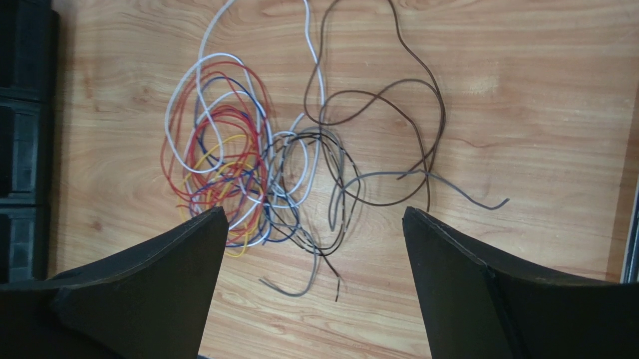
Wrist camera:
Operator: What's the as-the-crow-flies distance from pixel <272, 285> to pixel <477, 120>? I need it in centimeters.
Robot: 23.1 centimeters
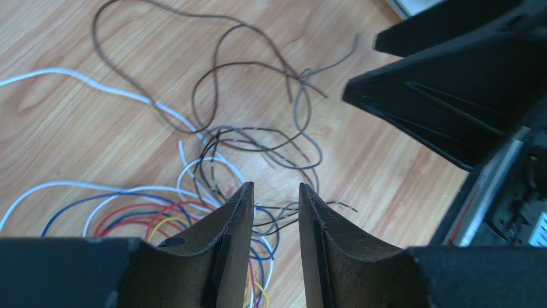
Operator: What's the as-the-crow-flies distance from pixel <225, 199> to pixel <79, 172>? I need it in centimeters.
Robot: 10.8 centimeters
